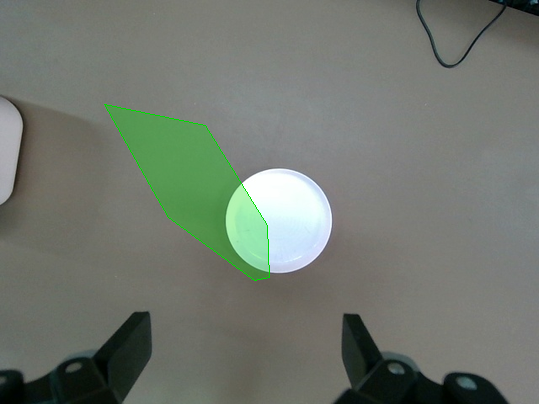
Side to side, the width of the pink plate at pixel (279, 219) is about 18.7 centimetres.
